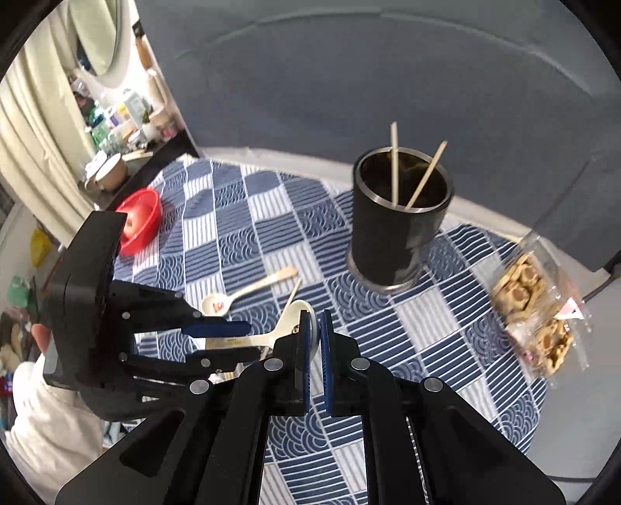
- Locate a red bowl and estimate the distance from the camera (inches).
- column 141, row 225, 16 inches
- point column 117, row 334 further than 9 inches from cam
- no
- I'd like the distance from the camera to point column 227, row 162. [inches] No need to be exact.
- around 21 inches
